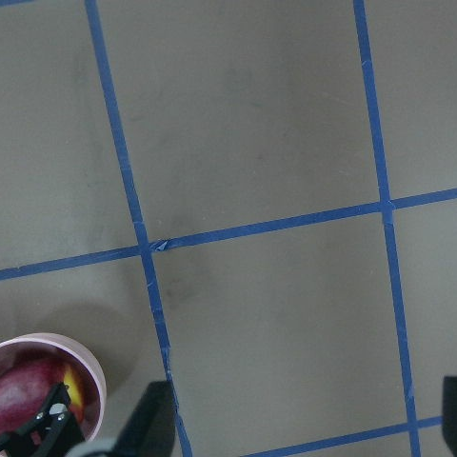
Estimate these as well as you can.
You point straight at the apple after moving 0.23 m to the left and 0.10 m down.
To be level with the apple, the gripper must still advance 0.19 m.
